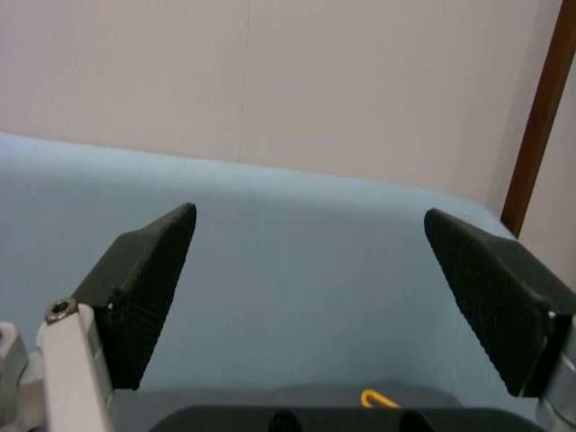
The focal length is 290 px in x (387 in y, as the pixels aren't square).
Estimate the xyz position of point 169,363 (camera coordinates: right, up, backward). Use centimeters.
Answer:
(-24.5, -23.2, -62.2)

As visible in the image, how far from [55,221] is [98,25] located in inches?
11.28

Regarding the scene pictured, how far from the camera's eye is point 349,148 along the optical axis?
0.654 meters

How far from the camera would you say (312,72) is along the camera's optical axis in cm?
60.3

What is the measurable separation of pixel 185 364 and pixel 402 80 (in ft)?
2.157

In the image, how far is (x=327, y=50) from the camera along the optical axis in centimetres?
59.5

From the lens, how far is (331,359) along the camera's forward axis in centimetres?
68.5

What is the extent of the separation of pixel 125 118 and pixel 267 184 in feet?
0.966

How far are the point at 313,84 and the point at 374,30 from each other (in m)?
0.150

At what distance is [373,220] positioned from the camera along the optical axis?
0.643 metres

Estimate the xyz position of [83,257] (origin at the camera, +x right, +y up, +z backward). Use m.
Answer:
(-0.388, -0.058, -0.562)

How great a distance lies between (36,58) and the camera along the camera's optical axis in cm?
52.4

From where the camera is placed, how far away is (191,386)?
2.044 ft

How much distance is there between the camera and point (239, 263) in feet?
2.041

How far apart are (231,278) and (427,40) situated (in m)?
0.574

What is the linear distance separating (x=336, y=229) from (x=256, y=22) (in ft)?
1.146

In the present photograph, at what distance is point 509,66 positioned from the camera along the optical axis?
2.290 ft

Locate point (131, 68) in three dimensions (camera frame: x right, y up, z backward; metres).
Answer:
(-0.289, 0.212, -0.552)
